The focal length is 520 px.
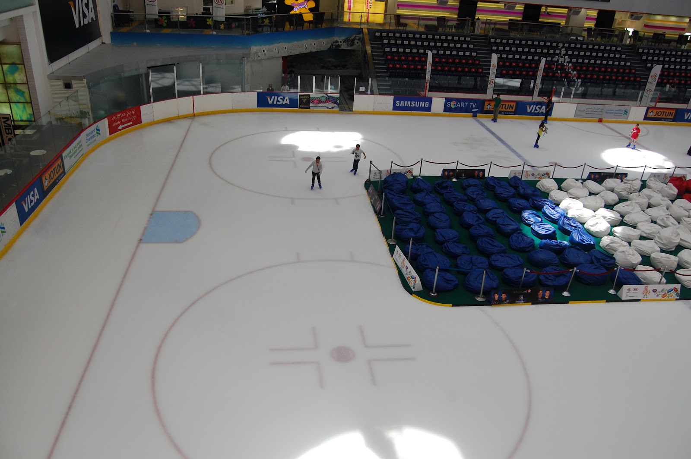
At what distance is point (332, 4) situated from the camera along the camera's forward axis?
125ft

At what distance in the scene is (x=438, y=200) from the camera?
647 inches

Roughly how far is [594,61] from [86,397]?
119 feet

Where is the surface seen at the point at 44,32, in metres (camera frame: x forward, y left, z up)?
(19.25, 11.09, 7.27)

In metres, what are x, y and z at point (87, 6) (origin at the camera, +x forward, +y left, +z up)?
(23.50, 11.61, 10.04)

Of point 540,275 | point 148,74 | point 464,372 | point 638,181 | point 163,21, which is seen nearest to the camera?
point 464,372

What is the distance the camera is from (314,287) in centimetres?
1245

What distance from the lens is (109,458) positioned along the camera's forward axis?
797 centimetres

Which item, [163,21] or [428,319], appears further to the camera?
[163,21]

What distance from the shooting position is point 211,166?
18672mm

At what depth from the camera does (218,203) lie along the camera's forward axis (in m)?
16.1

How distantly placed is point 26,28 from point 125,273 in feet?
36.6

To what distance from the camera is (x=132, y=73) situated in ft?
70.1

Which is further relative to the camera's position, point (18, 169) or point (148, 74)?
point (148, 74)

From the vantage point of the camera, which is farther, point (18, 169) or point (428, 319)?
point (18, 169)

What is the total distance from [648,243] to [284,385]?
11.3 meters

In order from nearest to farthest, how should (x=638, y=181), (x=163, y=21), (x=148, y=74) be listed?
(x=638, y=181) < (x=148, y=74) < (x=163, y=21)

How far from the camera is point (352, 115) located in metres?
26.3

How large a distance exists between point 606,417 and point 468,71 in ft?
88.2

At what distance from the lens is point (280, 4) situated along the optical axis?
32.5 meters

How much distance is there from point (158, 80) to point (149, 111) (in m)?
1.51

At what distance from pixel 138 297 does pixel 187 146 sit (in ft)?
32.8

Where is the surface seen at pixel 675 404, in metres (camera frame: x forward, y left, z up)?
(9.89, -6.25, -3.32)
